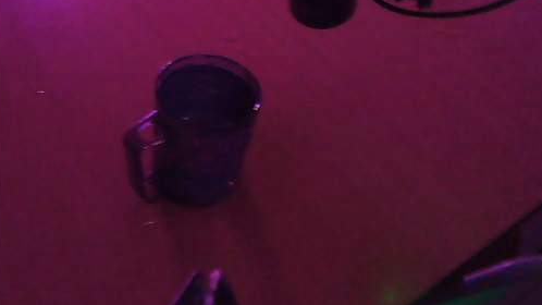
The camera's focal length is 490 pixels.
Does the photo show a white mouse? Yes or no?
no

Please estimate the real-world length of the cup, taking its longest visible dimension. Tell me briefly. If something is missing from the image, reply "absent".
The longest visible dimension of the cup is 12.3 cm.

